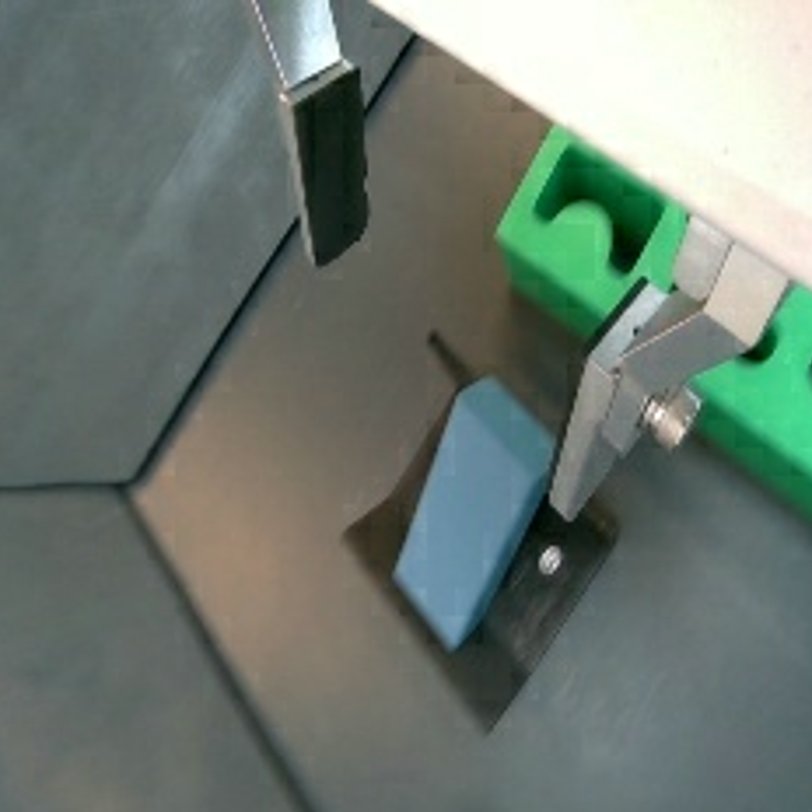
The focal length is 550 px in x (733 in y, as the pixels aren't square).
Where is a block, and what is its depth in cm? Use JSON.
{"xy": [488, 481], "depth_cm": 26.0}
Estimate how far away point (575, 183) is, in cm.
33.2
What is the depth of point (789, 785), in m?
0.271
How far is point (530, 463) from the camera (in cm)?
24.9
